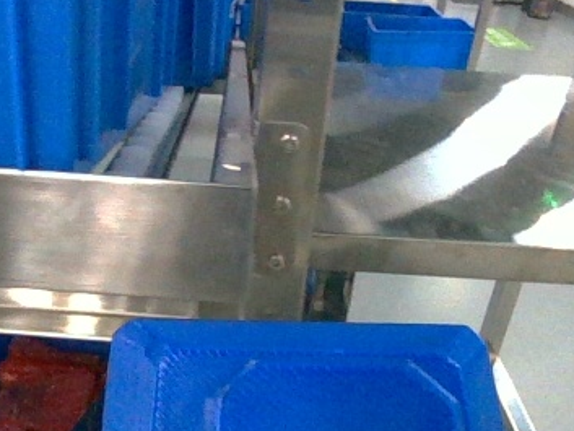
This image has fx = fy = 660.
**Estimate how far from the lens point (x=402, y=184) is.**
Approx. 71.9 cm.

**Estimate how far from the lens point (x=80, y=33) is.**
Approx. 33.8 cm.

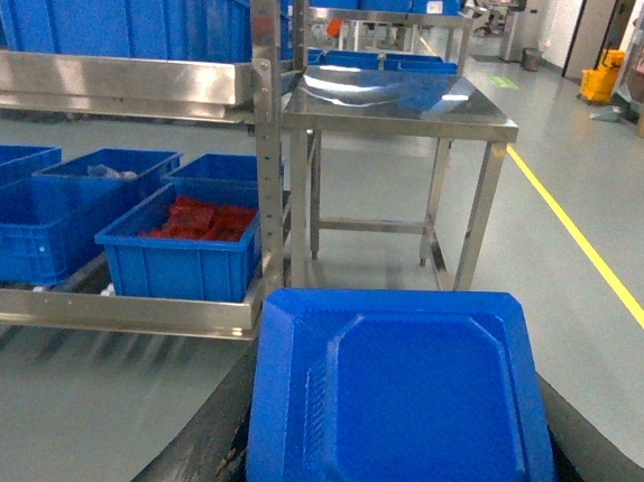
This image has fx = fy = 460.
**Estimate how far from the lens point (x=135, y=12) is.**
Approx. 79.9 cm.

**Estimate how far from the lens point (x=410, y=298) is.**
Approx. 7.1 cm.

